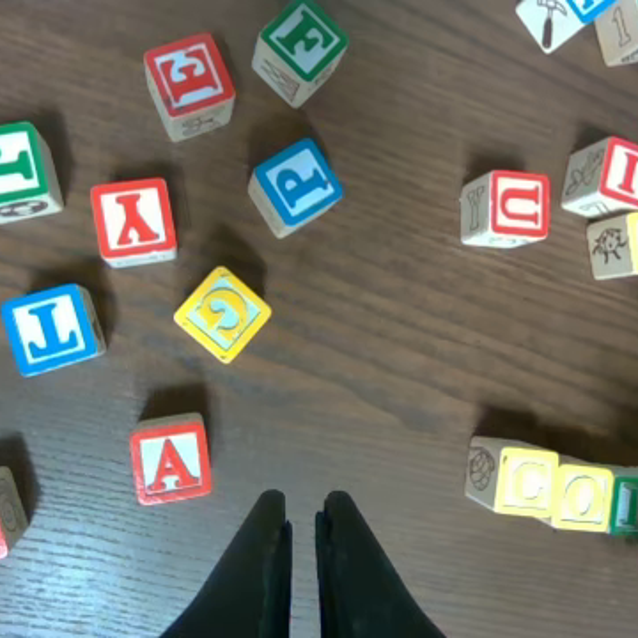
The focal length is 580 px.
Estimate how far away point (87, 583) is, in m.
0.25
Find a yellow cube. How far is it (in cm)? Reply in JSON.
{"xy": [222, 316], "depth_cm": 23.8}
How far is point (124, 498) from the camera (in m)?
0.26
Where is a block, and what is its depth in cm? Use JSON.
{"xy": [9, 179], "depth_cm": 22.3}
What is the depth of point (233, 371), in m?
0.27
